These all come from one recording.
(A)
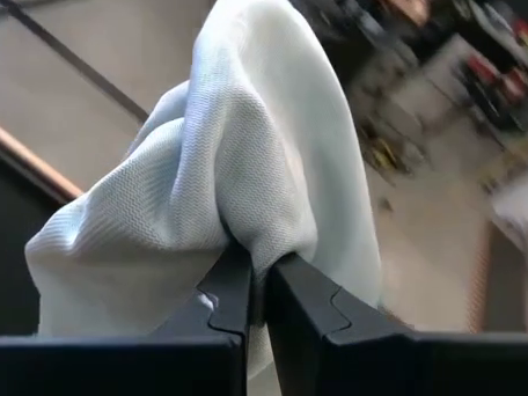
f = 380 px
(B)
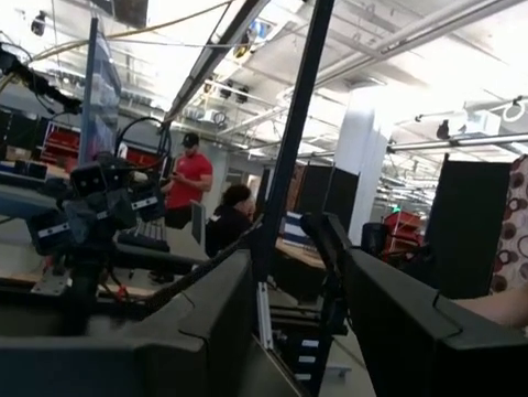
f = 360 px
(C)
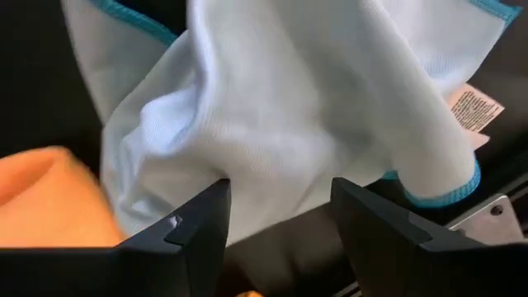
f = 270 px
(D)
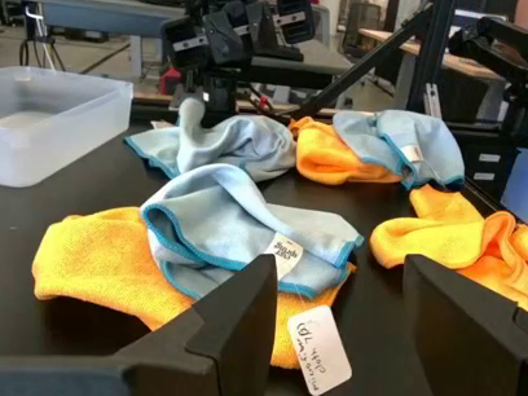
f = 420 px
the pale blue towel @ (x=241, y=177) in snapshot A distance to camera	10 centimeters.
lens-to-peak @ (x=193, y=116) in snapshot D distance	59 centimeters.
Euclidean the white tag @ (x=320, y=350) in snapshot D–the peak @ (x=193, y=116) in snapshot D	40 centimeters.
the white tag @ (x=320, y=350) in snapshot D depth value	27 centimeters.
